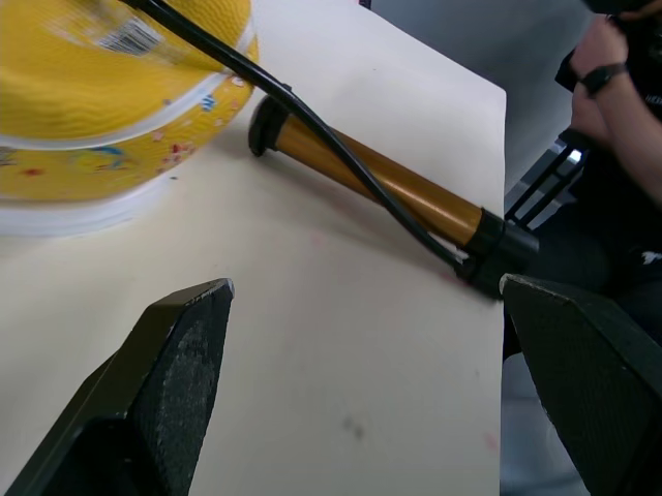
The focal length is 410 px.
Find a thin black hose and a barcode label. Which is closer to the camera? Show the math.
Thin black hose: at (308, 116), depth ≈ 18.4 cm
Barcode label: at (134, 38), depth ≈ 14.8 cm
Comparison: 14.8 < 18.4
Closer: barcode label
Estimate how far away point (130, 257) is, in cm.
17.4
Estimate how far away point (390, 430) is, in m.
0.17
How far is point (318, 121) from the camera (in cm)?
18.7
